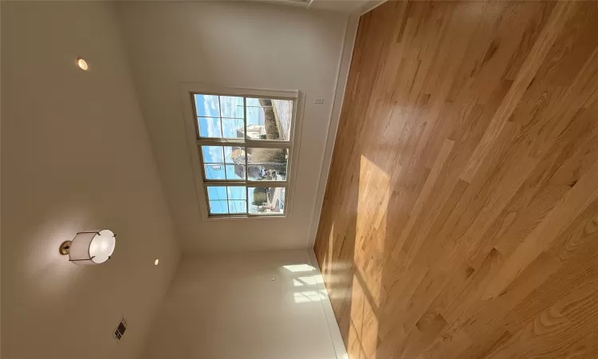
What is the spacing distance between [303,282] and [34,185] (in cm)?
309

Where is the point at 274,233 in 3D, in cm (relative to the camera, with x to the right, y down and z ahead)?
(-40, 88, 384)

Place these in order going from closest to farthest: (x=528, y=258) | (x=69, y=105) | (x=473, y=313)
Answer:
(x=528, y=258) → (x=473, y=313) → (x=69, y=105)

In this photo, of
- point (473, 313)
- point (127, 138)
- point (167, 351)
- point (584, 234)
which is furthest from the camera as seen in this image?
point (167, 351)

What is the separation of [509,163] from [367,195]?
3.92ft

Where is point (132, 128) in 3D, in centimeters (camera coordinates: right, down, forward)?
(-159, -48, 224)

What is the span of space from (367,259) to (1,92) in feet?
8.11

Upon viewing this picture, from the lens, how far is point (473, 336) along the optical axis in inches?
43.2

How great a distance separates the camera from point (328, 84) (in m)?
2.59

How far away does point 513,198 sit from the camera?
36.1 inches

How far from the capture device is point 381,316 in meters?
1.85

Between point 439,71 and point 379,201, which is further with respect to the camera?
point 379,201

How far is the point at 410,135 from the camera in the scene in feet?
4.89

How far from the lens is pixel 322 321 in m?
2.98

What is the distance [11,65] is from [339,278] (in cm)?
308

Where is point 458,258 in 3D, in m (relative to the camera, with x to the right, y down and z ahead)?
(0.80, 0.39, 1.17)

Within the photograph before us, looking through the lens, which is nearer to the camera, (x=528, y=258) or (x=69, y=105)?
(x=528, y=258)

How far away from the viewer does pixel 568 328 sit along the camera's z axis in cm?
76

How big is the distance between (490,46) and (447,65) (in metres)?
0.23

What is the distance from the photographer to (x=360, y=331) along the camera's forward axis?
87.3 inches

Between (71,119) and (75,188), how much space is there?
0.44 m

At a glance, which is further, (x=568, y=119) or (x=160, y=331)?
(x=160, y=331)

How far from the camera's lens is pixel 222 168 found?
3158 millimetres
